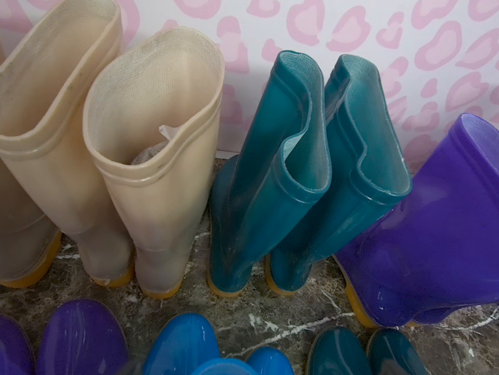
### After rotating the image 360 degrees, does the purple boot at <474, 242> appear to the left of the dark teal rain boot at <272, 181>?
no

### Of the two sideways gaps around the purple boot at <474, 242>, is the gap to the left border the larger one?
yes

